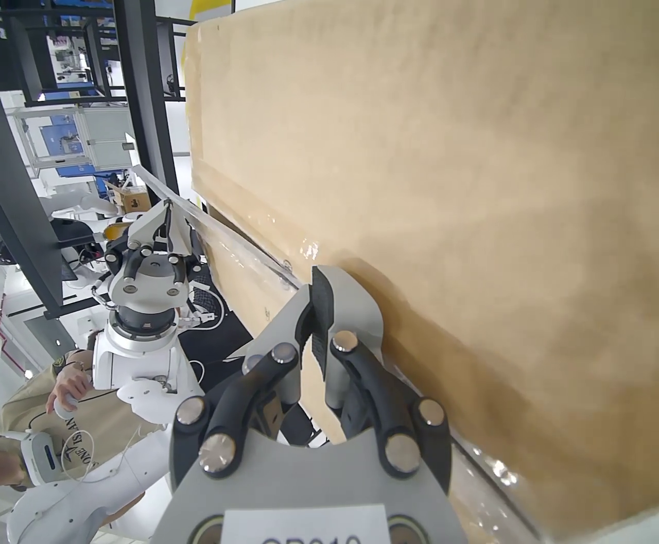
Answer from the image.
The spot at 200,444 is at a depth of 6 centimeters.
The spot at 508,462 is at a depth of 8 centimeters.
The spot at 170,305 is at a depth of 27 centimeters.
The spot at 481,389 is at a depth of 8 centimeters.
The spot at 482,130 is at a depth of 6 centimeters.
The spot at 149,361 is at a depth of 31 centimeters.
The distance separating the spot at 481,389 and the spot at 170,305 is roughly 29 centimeters.
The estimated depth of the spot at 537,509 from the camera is 7 centimeters.
